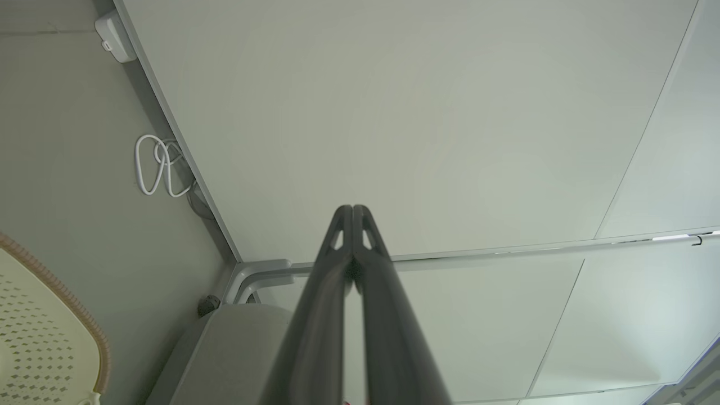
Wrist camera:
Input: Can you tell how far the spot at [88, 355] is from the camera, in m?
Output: 0.348 m
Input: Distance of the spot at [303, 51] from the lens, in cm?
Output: 58.1 cm
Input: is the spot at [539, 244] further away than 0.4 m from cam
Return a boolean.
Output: true
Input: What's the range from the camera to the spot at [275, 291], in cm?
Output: 96.9 cm
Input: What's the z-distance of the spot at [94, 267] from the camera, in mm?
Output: 499 mm
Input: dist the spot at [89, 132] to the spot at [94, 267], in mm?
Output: 263 mm
